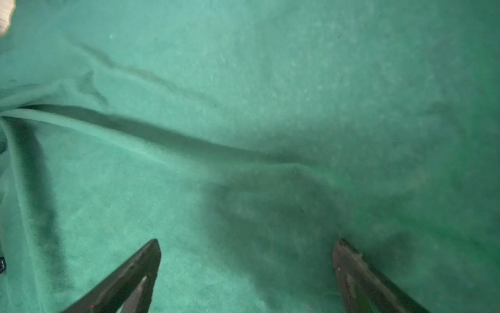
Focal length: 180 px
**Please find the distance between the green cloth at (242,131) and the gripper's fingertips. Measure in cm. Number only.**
7.2

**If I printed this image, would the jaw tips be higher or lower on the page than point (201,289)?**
higher

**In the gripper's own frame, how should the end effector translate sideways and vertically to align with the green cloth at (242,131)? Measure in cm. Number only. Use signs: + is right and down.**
[-0.2, -4.6]

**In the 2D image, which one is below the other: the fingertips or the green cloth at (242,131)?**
the fingertips

